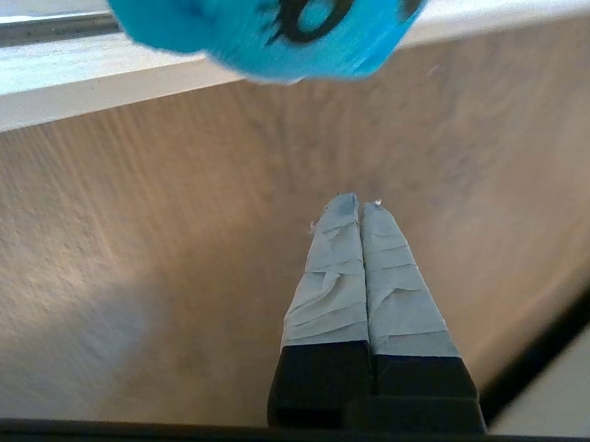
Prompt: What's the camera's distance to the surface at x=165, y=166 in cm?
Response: Maybe 26.1 cm.

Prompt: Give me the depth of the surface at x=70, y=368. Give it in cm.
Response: Its depth is about 27.7 cm.

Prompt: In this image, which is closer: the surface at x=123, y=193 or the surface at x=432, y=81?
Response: Should be the surface at x=123, y=193.

